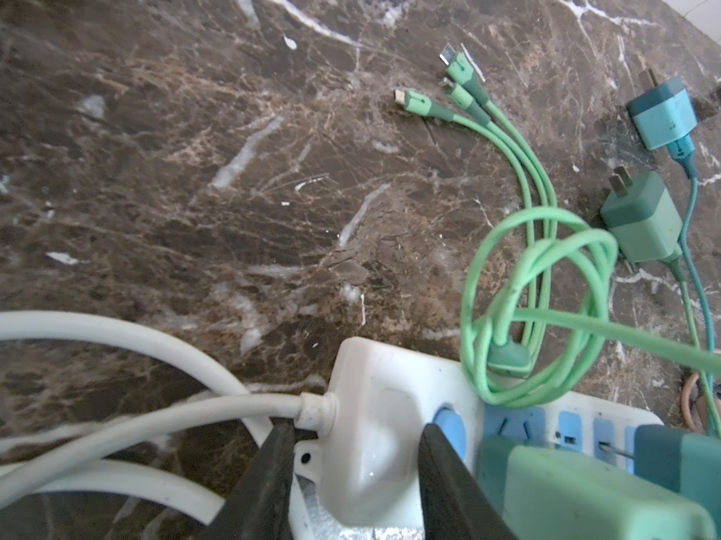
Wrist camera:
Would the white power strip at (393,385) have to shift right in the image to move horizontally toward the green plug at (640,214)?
Yes
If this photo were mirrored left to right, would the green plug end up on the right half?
No
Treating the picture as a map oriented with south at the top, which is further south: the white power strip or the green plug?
The green plug
